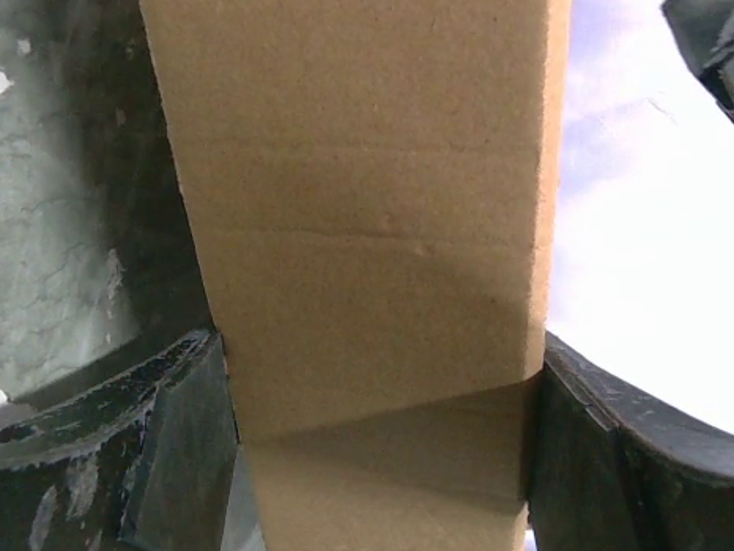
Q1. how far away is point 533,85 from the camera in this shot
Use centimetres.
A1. approximately 8.3 cm

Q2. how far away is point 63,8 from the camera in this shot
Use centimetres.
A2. approximately 11.9 cm

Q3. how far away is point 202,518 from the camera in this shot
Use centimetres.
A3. approximately 11.6 cm

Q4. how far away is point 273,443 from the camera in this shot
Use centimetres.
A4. approximately 13.6 cm

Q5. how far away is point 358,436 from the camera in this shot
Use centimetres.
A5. approximately 12.7 cm

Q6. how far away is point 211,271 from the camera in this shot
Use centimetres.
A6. approximately 11.6 cm

